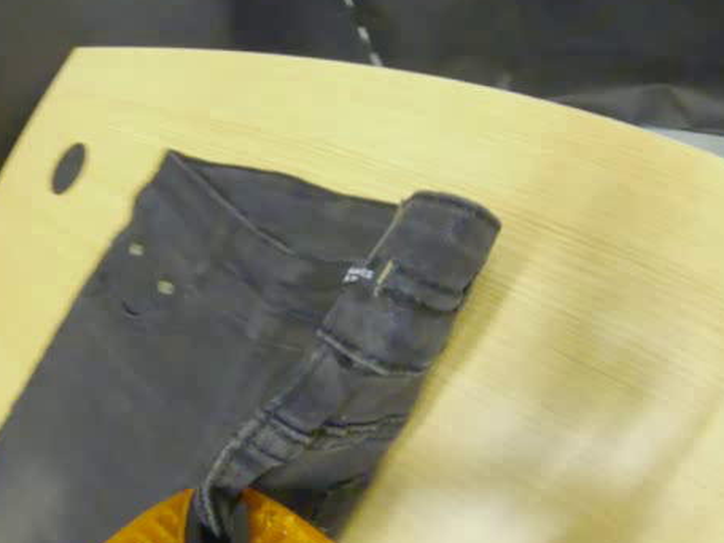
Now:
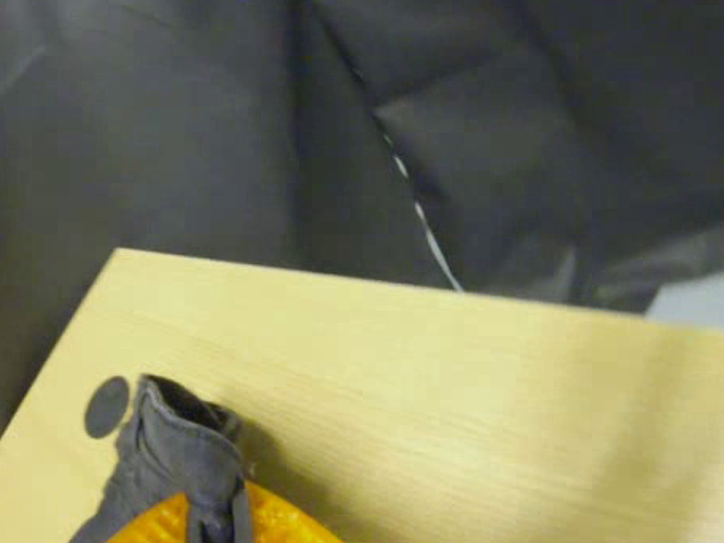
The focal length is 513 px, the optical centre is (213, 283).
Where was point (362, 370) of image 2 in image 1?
[250, 117]
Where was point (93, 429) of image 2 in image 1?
[57, 186]
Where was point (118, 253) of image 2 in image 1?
[78, 51]
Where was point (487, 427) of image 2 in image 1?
[331, 148]
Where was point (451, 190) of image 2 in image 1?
[389, 13]
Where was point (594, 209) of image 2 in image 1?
[527, 48]
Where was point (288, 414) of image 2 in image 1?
[197, 152]
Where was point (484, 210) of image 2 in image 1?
[421, 36]
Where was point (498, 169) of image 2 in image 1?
[434, 1]
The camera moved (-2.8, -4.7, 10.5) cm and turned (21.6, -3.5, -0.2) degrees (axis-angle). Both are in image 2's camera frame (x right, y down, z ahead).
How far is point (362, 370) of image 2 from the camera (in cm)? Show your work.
Match in image 1: (250, 117)
Lens distortion: too large to triangulate
Estimated depth ≈ 24.7 cm
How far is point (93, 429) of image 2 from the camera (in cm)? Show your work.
Match in image 1: (57, 186)
Lens distortion: too large to triangulate
Estimated depth ≈ 37.5 cm
